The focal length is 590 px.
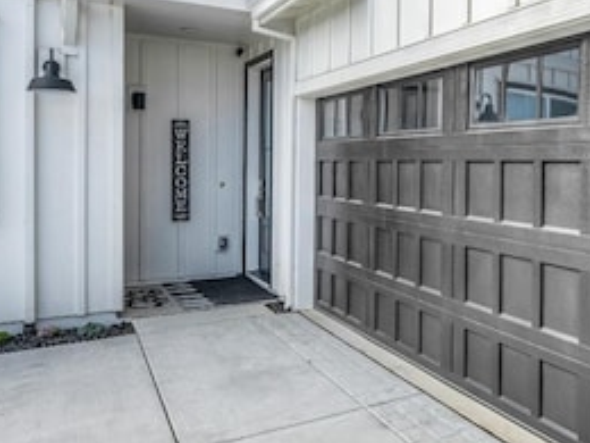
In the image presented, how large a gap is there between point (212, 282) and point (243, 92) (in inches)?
96.3

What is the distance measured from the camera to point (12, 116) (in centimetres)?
582

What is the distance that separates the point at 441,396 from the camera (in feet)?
12.8

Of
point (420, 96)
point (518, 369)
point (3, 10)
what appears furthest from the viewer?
point (3, 10)

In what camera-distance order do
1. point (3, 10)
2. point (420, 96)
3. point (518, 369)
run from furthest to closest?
1. point (3, 10)
2. point (420, 96)
3. point (518, 369)

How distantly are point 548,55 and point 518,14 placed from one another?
281 millimetres

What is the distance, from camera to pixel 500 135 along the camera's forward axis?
10.9 feet

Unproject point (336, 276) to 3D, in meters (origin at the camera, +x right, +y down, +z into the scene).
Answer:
(0.45, 0.50, 5.71)

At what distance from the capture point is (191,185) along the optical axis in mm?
7817

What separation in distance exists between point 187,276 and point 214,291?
0.72m

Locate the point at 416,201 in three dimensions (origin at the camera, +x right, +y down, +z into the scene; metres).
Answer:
(0.92, -0.15, 4.27)

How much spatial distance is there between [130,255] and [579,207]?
234 inches

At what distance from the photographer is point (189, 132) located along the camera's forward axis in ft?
25.4

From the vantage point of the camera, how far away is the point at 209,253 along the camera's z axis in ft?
26.2

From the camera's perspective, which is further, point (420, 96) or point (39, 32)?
point (39, 32)

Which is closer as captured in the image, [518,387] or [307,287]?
[518,387]

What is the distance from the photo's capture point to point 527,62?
314 cm

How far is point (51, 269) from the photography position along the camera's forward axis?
604cm

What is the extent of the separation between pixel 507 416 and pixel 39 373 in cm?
343

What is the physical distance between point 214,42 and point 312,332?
401 centimetres

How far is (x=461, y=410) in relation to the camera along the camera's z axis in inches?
144

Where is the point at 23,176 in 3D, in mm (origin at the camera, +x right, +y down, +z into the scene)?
(-2282, -439, 5862)
